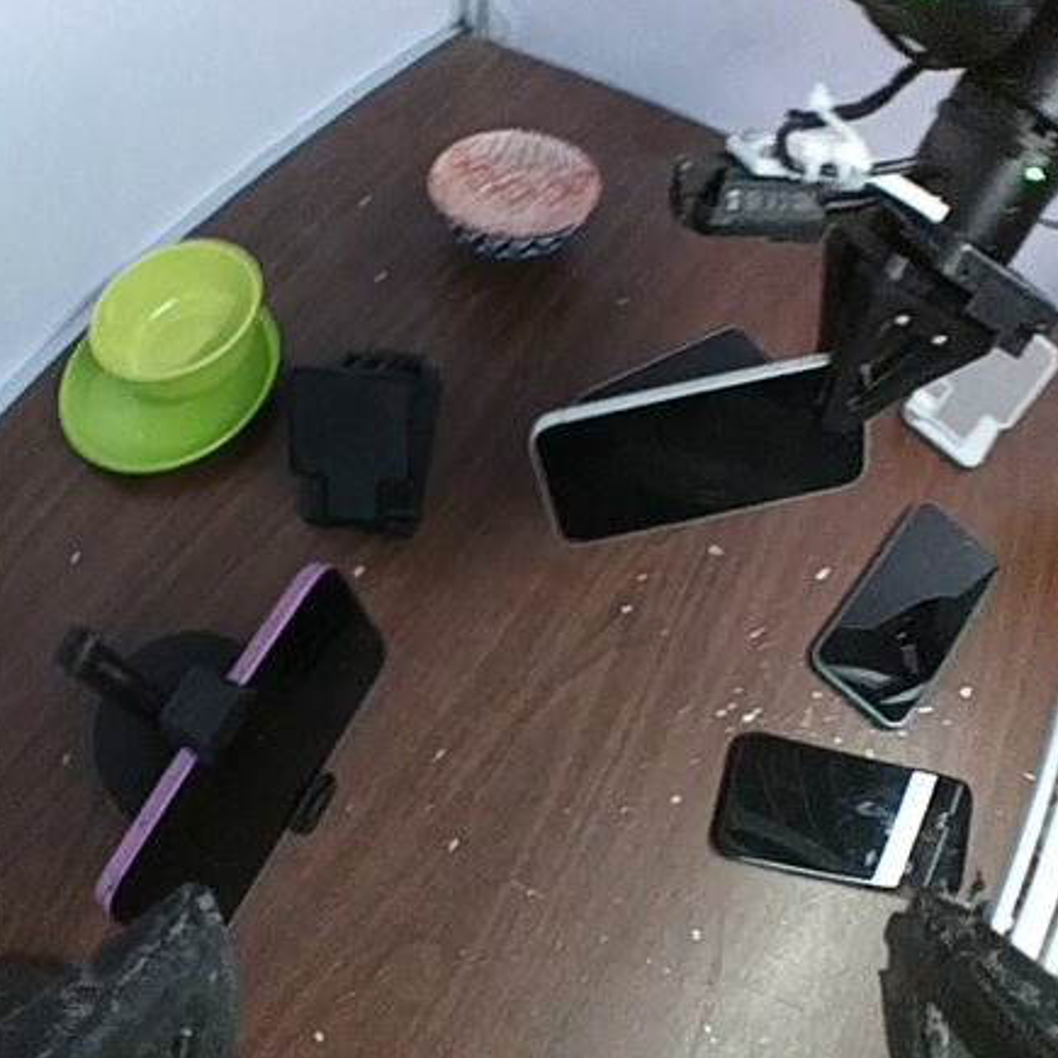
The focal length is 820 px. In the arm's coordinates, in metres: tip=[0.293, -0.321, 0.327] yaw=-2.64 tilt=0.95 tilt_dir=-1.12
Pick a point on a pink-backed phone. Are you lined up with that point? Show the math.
Pink-backed phone: at (312, 575)
Spot straight below the gripper: (515, 950)
Offset right in the picture ~ -0.077 m
Offset up in the picture ~ 0.120 m
Picture right, in the arm's axes = (cos(yaw), sin(yaw)) = (cos(-2.64), sin(-2.64)) = (-0.877, -0.481)
Picture up, in the arm's axes = (-sin(yaw), cos(yaw)) = (0.481, -0.877)
Move = offset right * picture right + offset up * picture up = -0.077 * (-0.877, -0.481) + 0.120 * (0.481, -0.877) = (0.125, -0.068) m
Target = tip + move = (0.293, -0.321) + (0.125, -0.068) = (0.418, -0.389) m
Distance to move = sqrt(0.125**2 + (-0.068)**2) = 0.142 m
Lined up (within 0.02 m)? 0.142 >= 0.02, so no
